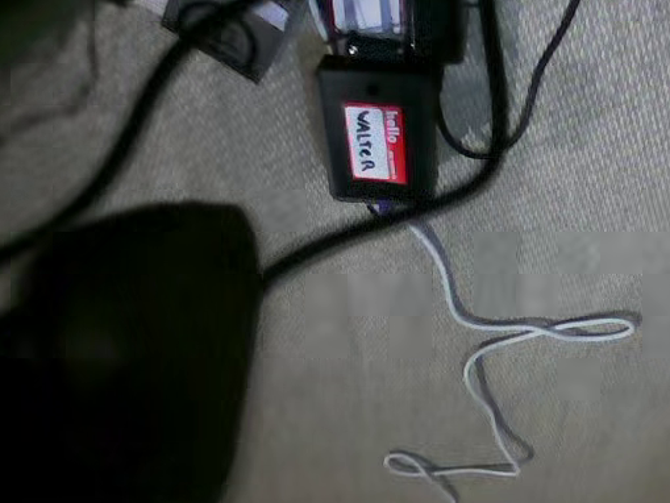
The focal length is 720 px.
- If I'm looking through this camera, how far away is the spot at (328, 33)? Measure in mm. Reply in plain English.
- The camera depth at the spot at (328, 33) is 632 millimetres.
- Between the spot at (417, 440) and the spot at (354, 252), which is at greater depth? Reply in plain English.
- Between the spot at (417, 440) and the spot at (354, 252), the object deeper in the scene is the spot at (417, 440).
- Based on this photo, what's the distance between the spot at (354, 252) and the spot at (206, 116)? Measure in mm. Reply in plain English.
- The spot at (354, 252) and the spot at (206, 116) are 204 millimetres apart.
